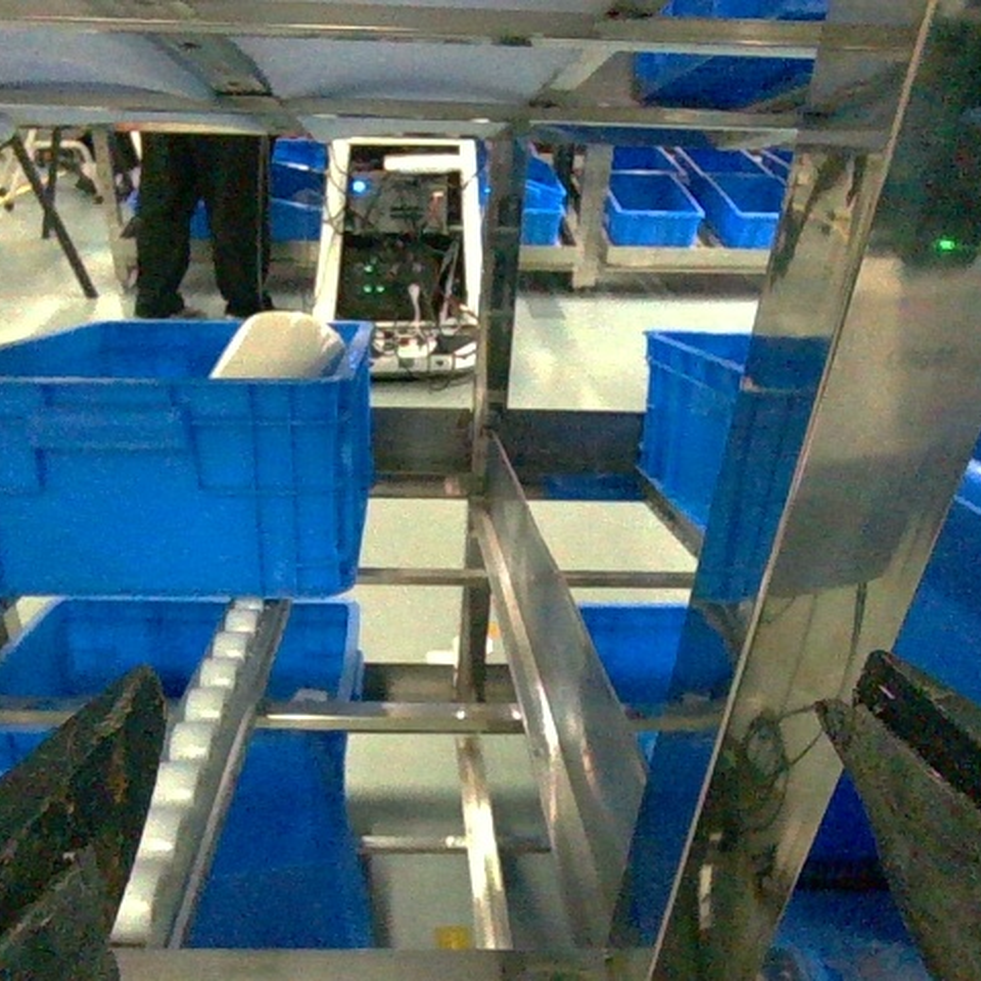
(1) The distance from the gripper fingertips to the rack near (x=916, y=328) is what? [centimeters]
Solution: I estimate 12 centimeters.
